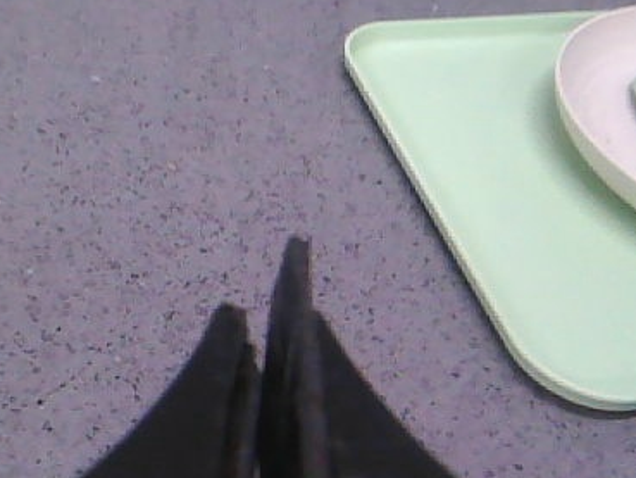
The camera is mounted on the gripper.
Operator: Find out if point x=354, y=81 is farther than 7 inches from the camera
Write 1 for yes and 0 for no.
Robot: 1
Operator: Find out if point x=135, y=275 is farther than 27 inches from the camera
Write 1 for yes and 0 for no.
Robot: 0
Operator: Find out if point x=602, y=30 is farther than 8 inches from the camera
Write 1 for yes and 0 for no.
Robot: 1
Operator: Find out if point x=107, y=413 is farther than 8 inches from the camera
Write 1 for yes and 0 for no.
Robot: 1
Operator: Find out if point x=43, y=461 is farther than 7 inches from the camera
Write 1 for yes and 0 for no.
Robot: 1
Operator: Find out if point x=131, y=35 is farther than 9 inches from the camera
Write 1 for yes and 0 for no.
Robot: 1
